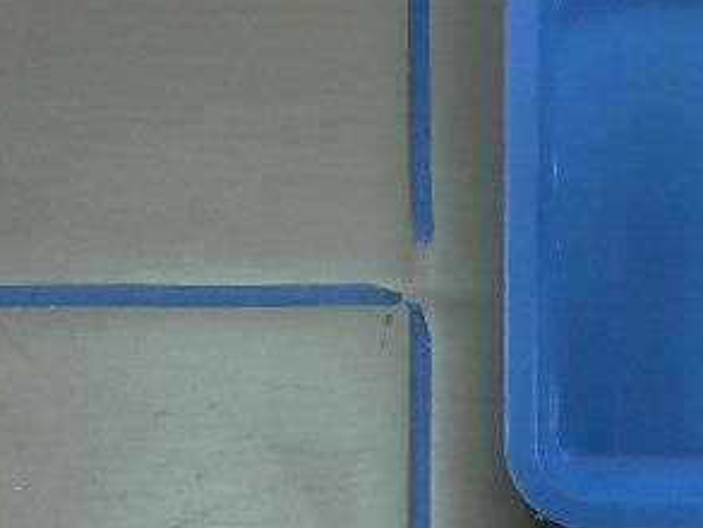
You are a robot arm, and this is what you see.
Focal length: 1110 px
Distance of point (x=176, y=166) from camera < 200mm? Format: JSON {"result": false}
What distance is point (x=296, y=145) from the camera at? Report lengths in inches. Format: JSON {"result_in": 20.0}
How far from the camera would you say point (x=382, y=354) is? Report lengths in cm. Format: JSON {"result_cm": 50.9}
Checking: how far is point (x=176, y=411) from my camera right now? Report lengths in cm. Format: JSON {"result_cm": 52.1}
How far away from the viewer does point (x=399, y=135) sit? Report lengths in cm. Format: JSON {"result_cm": 50.4}
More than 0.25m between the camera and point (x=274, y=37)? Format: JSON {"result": true}
